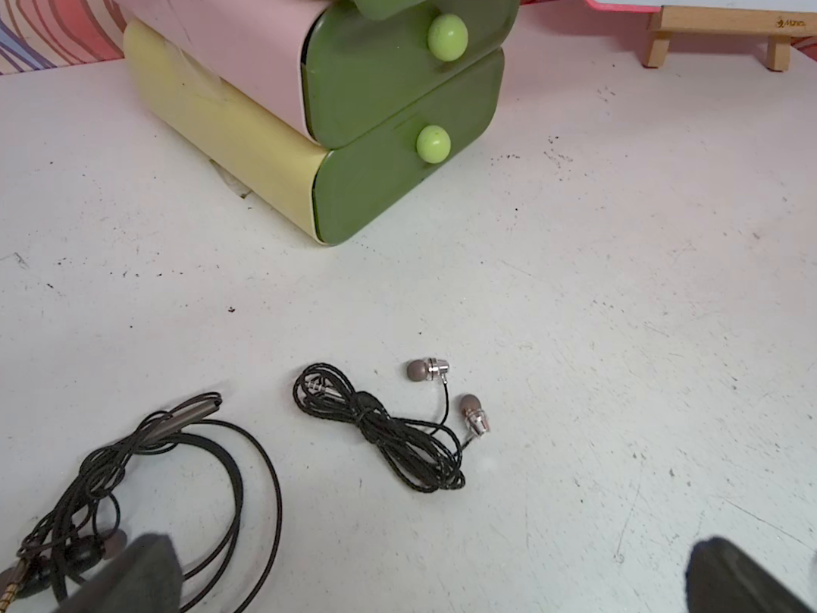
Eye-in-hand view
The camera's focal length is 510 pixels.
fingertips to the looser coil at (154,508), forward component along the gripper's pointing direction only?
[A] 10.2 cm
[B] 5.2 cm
A

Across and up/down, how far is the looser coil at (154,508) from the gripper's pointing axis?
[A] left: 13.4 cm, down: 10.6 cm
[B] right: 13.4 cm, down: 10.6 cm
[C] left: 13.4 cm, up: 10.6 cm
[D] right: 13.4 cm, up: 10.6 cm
A

